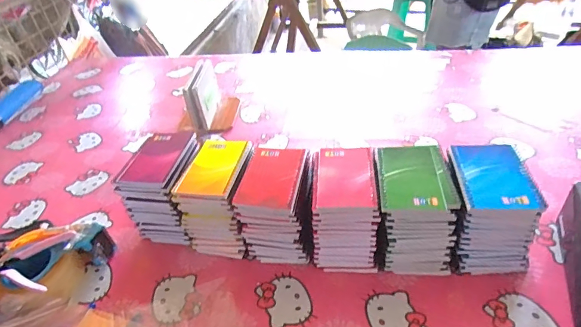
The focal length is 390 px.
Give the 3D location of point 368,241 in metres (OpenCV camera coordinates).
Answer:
(0.112, 0.112, 0.559)

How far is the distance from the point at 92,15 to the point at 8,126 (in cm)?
59.4

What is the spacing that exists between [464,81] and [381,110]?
263 millimetres

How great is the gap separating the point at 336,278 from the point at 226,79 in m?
0.724

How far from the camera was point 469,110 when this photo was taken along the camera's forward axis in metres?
0.894

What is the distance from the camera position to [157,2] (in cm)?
187.8

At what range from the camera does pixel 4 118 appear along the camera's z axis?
1026 millimetres

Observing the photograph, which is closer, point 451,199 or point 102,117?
point 451,199

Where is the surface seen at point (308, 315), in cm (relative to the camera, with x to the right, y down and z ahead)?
(2.6, 21.3, 54.8)

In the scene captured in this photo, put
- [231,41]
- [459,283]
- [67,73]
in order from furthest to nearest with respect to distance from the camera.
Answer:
1. [231,41]
2. [67,73]
3. [459,283]

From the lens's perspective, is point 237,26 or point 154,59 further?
point 237,26

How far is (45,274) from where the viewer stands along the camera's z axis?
1.918ft

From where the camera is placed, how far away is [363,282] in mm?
579

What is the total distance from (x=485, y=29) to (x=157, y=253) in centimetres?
170.1

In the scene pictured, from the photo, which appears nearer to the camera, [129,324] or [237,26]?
[129,324]

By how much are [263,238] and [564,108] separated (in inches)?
29.54

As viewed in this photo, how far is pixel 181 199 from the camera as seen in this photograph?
1.953ft

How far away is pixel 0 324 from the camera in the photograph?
54.6cm

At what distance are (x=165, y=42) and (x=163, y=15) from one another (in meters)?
0.129

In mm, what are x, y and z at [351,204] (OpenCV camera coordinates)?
(82, 56, 527)

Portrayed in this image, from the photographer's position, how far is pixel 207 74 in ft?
3.142

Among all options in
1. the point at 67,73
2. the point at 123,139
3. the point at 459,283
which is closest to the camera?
the point at 459,283

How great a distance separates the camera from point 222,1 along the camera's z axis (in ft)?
8.954
